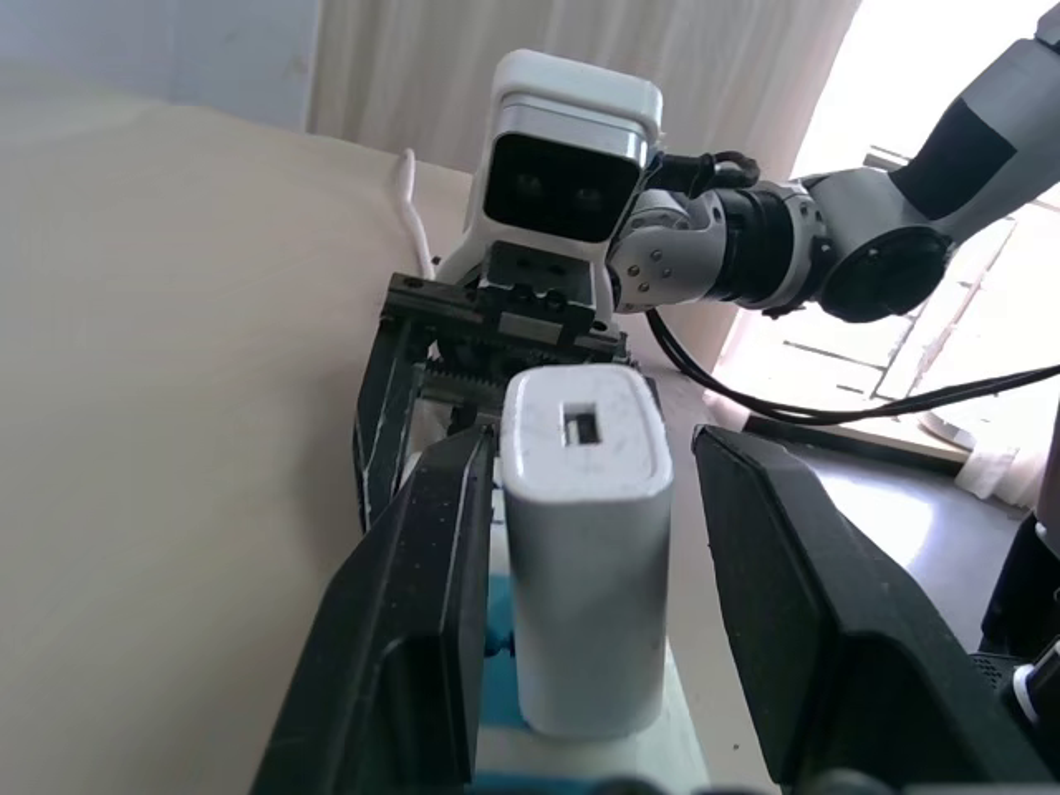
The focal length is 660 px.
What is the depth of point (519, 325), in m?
0.209
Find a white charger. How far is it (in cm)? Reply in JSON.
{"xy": [587, 467], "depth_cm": 9.2}
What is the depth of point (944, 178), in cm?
29.1
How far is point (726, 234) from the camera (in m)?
0.295
